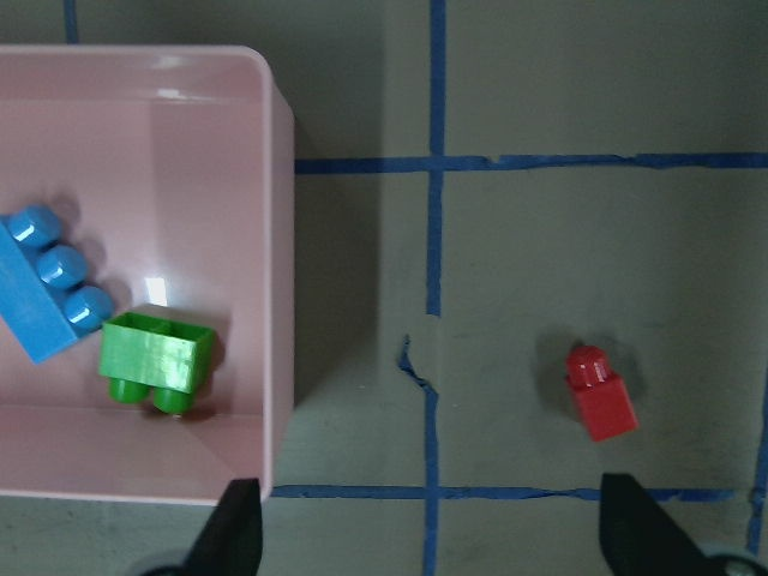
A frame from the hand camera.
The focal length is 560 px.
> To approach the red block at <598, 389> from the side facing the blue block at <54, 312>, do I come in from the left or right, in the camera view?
Left
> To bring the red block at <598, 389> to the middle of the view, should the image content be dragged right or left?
Left
